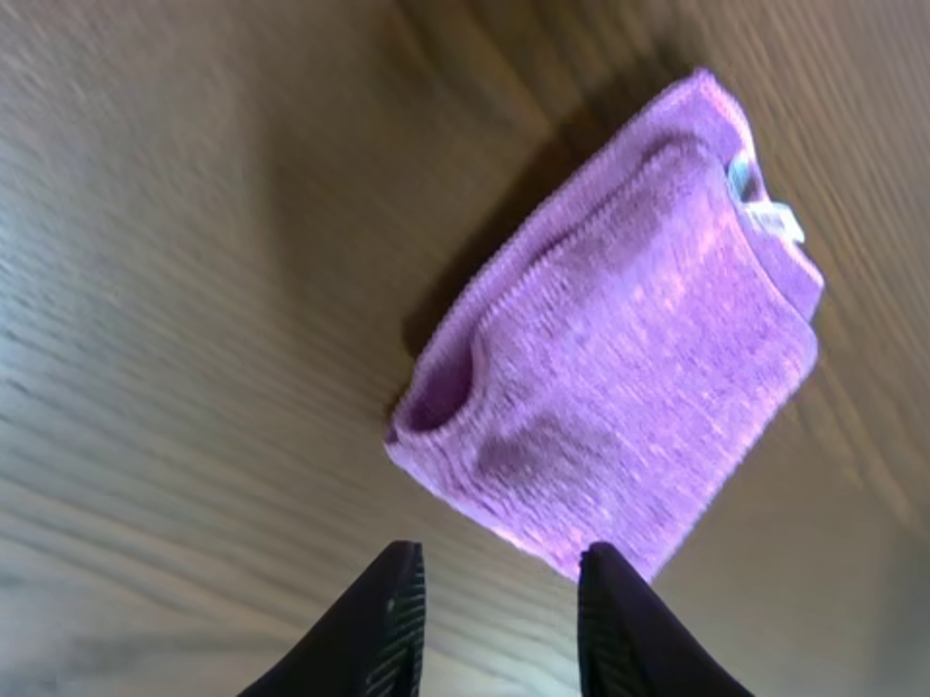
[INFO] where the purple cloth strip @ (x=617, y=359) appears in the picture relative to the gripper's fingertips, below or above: above
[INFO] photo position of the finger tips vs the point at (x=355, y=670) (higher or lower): higher
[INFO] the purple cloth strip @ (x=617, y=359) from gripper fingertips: 13.9 cm
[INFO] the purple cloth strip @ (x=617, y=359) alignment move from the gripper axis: right: 4.4 cm and down: 2.9 cm
